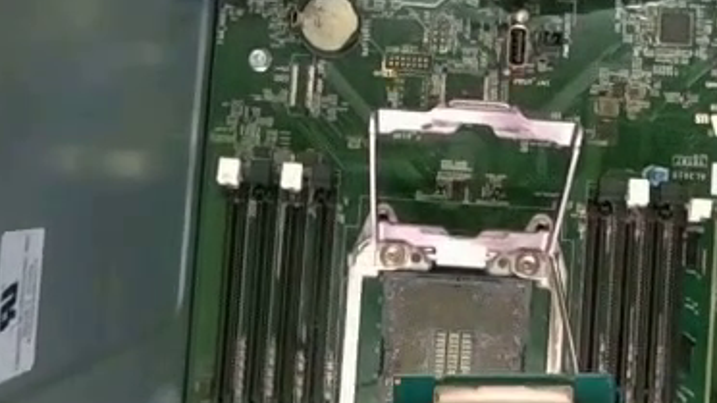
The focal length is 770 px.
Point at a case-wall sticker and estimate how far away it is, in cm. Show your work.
Pixel: (18, 305)
Opposite edges: (10, 378), (23, 230)
Size in pixels = √((23 − 10)² + (378 − 230)²) = 149 px
True size ≈ 3.0 cm
Depth = focal length × true size / size in pixels = 770 × 3.0 / 149 = 15.5 cm
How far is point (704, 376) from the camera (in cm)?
23.9
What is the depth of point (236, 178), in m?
0.250
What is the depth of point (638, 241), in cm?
26.7
